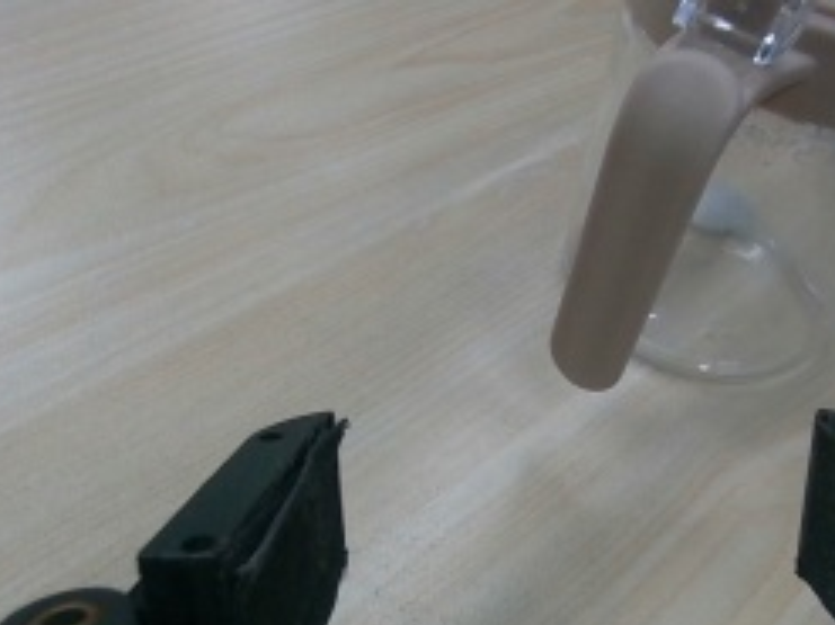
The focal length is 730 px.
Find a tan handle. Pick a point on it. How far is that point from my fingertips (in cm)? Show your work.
Where the fingertips would meet: at (584, 447), depth: about 11.2 cm
Tan handle: at (698, 89), depth: about 11.2 cm
Ahead = object depth - fingertip depth = 11.2 - 11.2 = 0.0 cm
Right of the fingertips: about 1.8 cm
Down from the fingertips: about -5.5 cm
Straight-line distance = sqrt(ahead^2 + right^2 + down^2) = sqrt(0.0^2 + 1.8^2 + (-5.5)^2) = 5.8 cm
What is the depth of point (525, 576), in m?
0.15
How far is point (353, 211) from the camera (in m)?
0.21
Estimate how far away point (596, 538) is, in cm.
16.1
